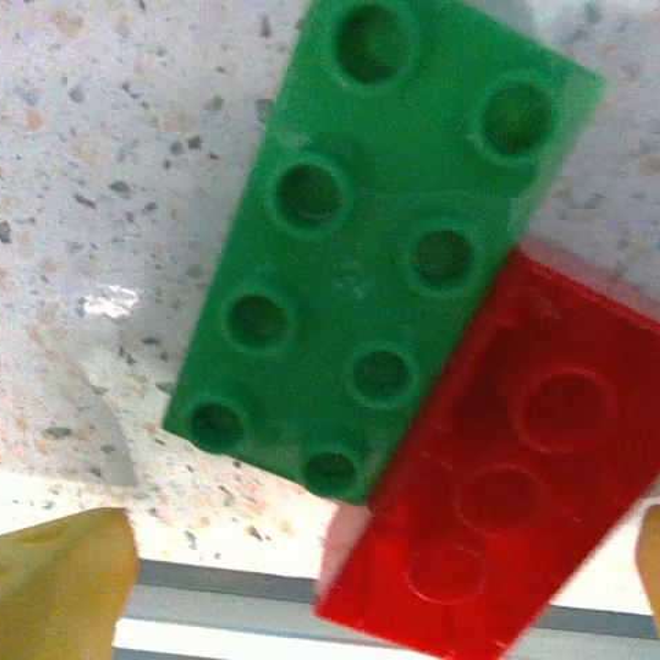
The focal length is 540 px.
If this photo were cropped to just its right half, would most of the single red brick at (527, 469) survive the crop?
Answer: yes
If the image is revealed gradually from the bottom up, which of the single red brick at (527, 469) or the eight-stud green brick at (376, 248) appears first?
Answer: the single red brick
Reading the picture upward from its lower edge, which comes last, the single red brick at (527, 469) or the eight-stud green brick at (376, 248)?
Answer: the eight-stud green brick
If I want a cropped picture showing the single red brick at (527, 469) without the eight-stud green brick at (376, 248), should I cut from the left or right side?
Answer: left
